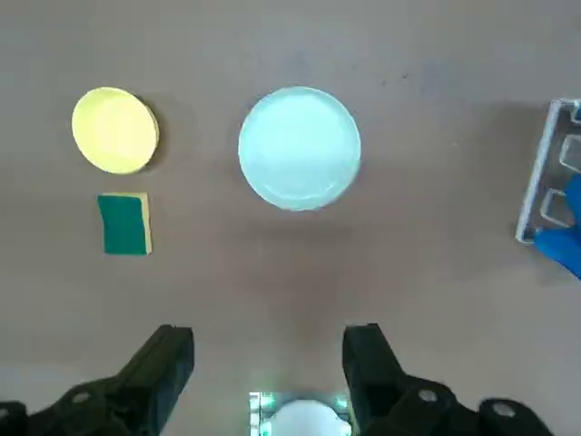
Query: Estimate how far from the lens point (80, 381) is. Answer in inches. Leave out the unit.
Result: 27.4
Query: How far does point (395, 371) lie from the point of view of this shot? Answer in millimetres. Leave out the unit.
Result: 104
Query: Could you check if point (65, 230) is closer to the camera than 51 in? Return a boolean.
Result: True
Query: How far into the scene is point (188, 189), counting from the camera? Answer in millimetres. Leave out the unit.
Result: 570
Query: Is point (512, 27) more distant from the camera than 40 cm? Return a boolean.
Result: True
